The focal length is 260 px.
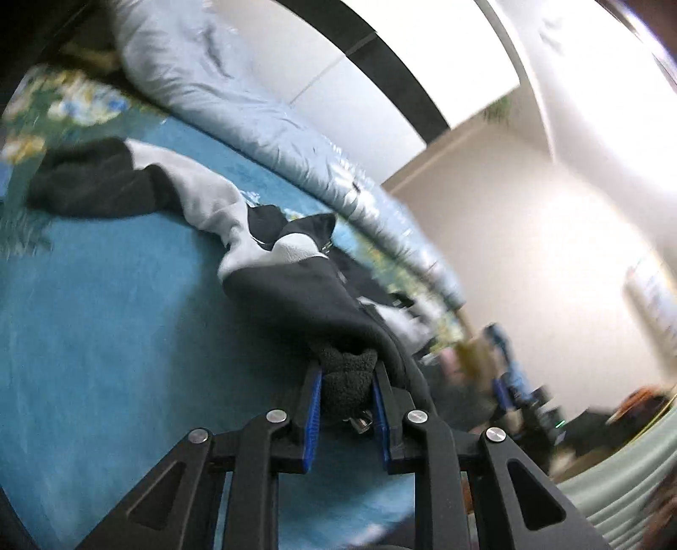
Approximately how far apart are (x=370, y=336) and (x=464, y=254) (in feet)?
9.068

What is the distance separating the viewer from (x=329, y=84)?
129.7 cm

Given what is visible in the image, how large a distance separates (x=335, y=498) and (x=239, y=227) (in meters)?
0.298

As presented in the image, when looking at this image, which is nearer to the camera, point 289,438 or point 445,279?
point 289,438

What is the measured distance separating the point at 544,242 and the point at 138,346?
278.1cm

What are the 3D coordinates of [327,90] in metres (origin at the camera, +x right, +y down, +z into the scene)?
(-0.105, -1.391, 1.330)

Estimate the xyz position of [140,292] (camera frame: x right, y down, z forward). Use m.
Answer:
(-0.183, -0.006, 0.184)

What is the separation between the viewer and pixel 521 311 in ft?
6.309

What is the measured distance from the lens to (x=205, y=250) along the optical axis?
27.6 cm

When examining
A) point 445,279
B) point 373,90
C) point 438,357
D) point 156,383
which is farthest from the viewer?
point 373,90

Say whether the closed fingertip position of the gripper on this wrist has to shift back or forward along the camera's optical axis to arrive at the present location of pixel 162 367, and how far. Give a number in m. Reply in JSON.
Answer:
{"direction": "forward", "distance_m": 0.037}

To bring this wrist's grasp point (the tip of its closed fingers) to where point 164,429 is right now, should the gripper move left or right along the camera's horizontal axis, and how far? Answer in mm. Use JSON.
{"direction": "left", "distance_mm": 131}

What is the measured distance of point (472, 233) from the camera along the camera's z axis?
2.513m

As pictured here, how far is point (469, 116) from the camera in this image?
1604 millimetres

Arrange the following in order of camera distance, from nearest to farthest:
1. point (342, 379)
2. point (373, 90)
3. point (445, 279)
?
1. point (342, 379)
2. point (445, 279)
3. point (373, 90)

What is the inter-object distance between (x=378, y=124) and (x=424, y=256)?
4.240 ft

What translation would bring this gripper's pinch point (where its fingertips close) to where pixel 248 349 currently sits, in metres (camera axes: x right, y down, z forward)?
(-0.095, 0.017, 0.117)

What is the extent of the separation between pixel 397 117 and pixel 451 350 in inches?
70.02

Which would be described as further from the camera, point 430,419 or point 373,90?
point 373,90

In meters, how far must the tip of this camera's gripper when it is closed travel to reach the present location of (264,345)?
0.160

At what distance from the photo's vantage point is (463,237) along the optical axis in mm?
2585

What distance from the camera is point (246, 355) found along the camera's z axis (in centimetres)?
24.1

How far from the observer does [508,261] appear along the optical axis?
214.5cm

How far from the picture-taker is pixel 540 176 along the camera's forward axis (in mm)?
2027

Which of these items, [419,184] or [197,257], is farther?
[419,184]

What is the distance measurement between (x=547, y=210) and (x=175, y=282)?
2.952m

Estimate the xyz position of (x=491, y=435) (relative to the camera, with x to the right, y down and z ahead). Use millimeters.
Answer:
(47, 44, 65)
